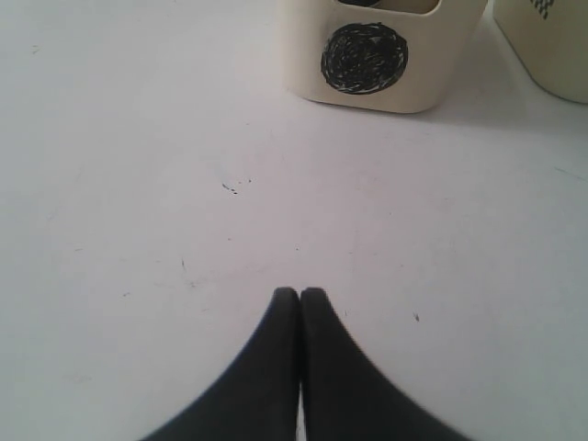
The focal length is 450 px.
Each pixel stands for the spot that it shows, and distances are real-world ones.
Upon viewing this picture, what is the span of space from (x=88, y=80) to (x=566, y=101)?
0.349 m

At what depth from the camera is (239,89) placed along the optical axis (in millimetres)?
330

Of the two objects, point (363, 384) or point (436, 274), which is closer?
point (363, 384)

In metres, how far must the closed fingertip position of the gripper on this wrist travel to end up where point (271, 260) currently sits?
0.117

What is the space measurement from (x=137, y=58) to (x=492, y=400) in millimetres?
322

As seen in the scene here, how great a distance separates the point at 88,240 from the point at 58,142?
0.083m

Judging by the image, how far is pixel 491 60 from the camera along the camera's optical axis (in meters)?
0.369

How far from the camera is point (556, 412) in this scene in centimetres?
19.3

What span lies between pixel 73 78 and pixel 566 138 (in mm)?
347

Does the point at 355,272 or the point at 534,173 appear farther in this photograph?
the point at 534,173

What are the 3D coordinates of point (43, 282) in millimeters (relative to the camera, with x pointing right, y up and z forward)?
(-122, -40, 223)

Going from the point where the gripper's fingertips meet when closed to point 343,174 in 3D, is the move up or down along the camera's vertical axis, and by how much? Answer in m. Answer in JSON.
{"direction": "up", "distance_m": 0.048}

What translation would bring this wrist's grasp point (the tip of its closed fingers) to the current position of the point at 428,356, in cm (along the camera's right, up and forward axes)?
(6.0, -3.9, 8.7)

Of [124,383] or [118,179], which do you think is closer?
[124,383]

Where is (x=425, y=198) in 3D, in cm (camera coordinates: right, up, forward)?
(7.9, 0.1, 26.8)

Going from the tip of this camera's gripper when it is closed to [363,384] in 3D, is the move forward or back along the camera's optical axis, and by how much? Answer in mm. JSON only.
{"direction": "back", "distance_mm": 46}

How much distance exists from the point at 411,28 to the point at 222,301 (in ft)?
0.581

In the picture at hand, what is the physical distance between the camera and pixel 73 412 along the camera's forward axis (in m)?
0.186

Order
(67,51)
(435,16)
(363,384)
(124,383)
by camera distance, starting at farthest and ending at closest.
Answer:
(67,51) > (435,16) > (124,383) > (363,384)

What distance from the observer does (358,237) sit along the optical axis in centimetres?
24.8

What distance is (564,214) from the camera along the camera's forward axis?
0.265 m

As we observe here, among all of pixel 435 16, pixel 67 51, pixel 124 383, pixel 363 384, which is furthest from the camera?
pixel 67 51

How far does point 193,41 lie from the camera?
368 mm

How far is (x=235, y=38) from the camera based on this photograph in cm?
37.5

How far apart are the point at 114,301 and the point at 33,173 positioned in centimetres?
10.6

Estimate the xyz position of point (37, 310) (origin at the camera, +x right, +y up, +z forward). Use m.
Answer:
(-0.119, -0.051, 0.214)

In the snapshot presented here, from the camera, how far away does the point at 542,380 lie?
0.201 meters
